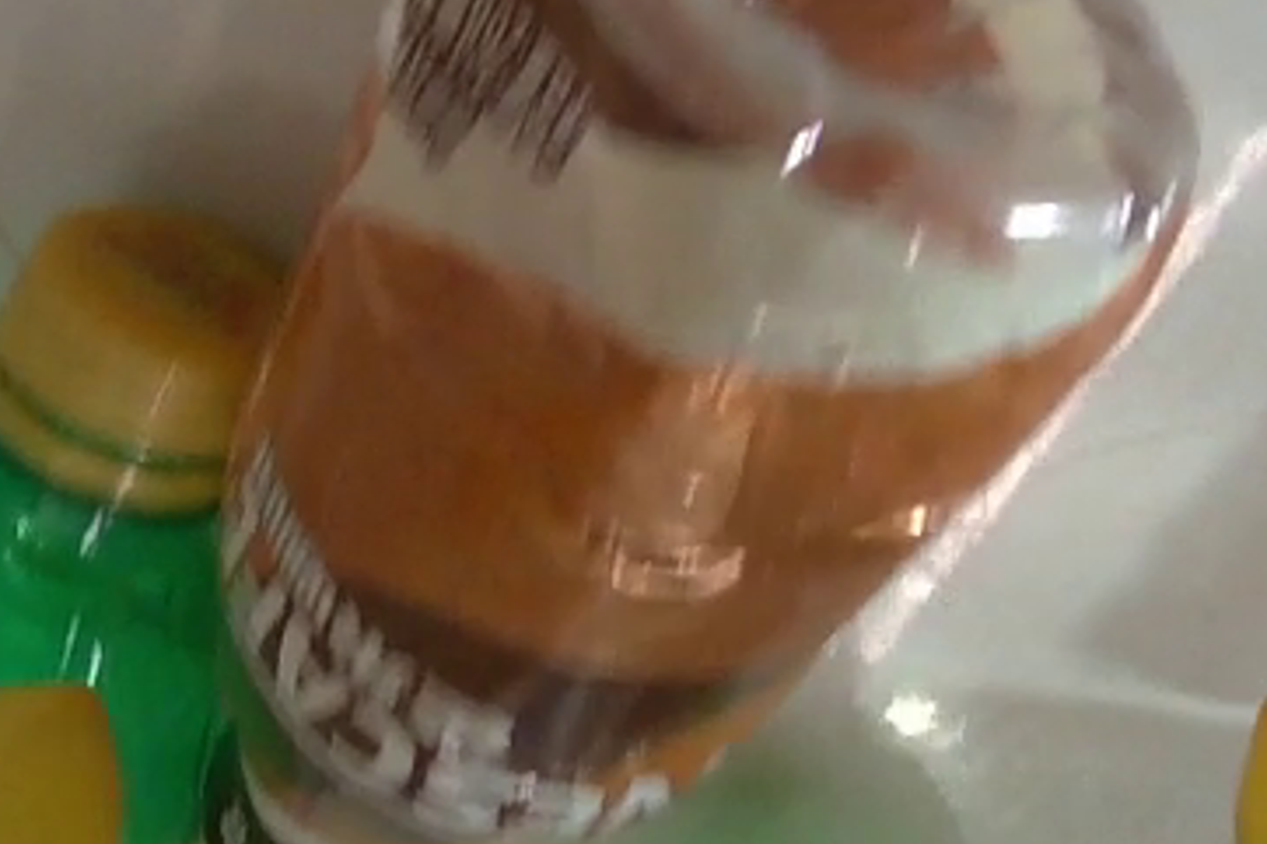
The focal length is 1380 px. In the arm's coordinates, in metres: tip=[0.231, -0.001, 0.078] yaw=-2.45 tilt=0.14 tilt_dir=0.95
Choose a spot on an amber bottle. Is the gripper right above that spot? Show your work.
Amber bottle: at (670, 443)
Going straight down, the gripper lands at: (691, 699)
Error right in the image: about -0.001 m
Error up in the image: about 0.027 m
Image right, in the arm's axes = (cos(yaw), sin(yaw)) = (cos(-2.45), sin(-2.45)) = (-0.770, -0.638)
Image up, in the arm's axes = (-sin(yaw), cos(yaw)) = (0.638, -0.770)
Move = error right * image right + error up * image up = -0.001 * (-0.770, -0.638) + 0.027 * (0.638, -0.770) = (0.018, -0.020) m
New position = tip + move = (0.231, -0.001) + (0.018, -0.020) = (0.249, -0.021) m
Distance to move = sqrt(0.018^2 + (-0.020)^2) = 0.027 m
Lined up (within 0.02 m)? 0.027 >= 0.02, so no
